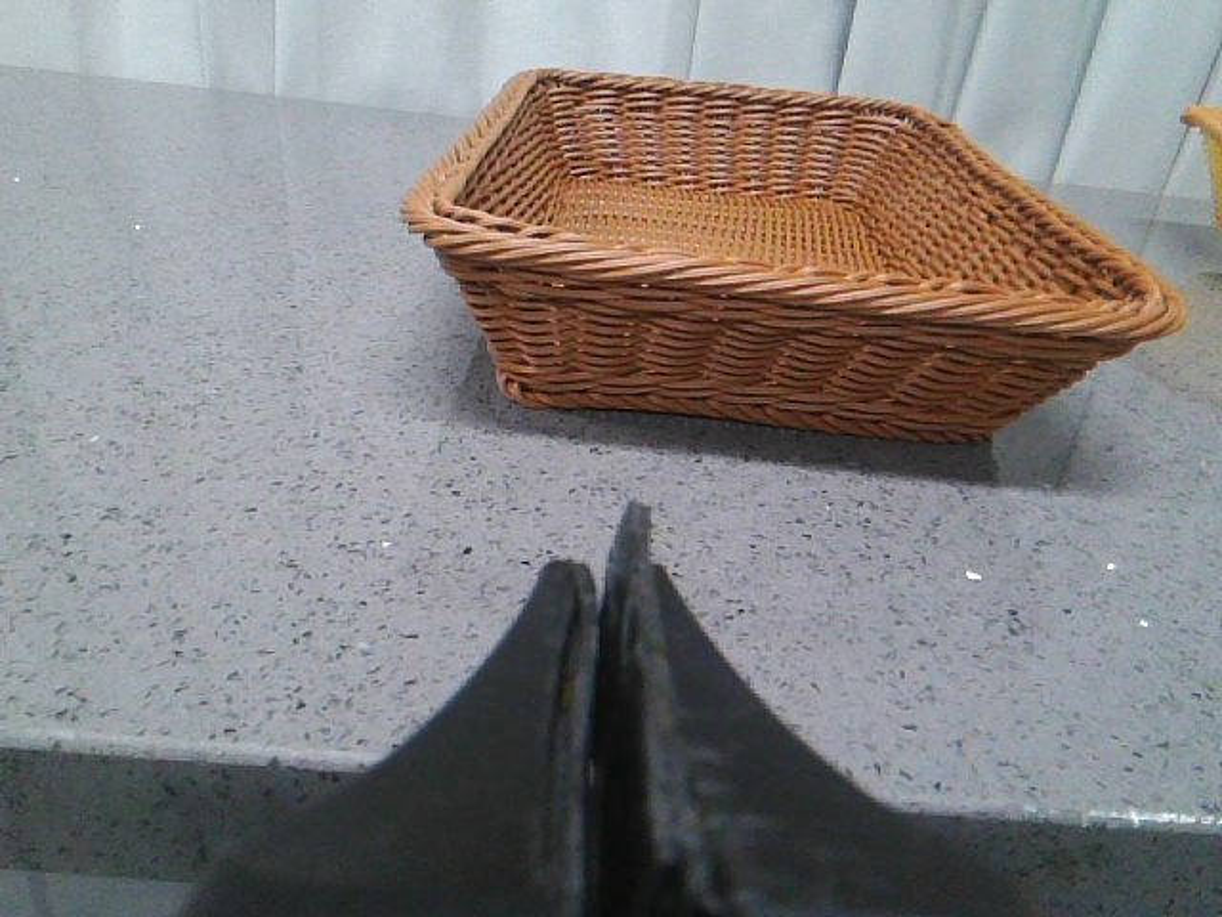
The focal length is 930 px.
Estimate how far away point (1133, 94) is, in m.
0.732
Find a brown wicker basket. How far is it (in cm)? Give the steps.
Pixel: (783, 289)
Opposite edges: (407, 226), (1176, 291)
Size in the image = √((1176 - 407)² + (291 - 226)²) = 772 px
Physical size ≈ 23.2 cm
Depth = focal length × physical size / size in the image = 930 × 23.2 / 772 = 27.9 cm
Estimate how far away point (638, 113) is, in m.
0.556
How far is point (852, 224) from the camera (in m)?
0.532
